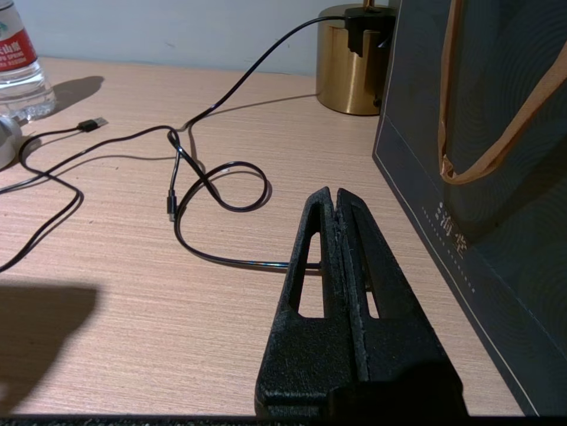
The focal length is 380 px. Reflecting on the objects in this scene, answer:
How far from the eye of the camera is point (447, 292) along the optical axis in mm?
288

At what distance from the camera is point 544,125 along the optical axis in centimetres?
17.7

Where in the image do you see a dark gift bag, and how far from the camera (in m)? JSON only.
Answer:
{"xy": [542, 236], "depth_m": 0.189}

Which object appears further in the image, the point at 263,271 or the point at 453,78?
the point at 263,271

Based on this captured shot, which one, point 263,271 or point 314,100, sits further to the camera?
point 314,100

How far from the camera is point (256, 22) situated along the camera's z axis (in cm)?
54.8

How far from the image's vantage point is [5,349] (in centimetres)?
25.6

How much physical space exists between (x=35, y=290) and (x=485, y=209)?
12.73 inches

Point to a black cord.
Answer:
(244, 209)

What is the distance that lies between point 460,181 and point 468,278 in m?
0.09

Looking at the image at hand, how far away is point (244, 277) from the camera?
11.70 inches

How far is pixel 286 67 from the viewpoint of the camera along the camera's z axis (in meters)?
0.58

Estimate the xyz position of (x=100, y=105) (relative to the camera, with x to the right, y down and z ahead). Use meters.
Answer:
(-0.240, -0.141, 0.510)

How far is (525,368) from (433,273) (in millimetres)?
101

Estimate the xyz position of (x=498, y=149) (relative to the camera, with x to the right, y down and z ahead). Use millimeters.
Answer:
(100, -29, 171)

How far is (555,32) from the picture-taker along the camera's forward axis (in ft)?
0.54

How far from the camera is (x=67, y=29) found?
23.87 inches

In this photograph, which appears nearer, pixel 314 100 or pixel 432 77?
pixel 432 77

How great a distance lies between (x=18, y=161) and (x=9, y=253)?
145 millimetres
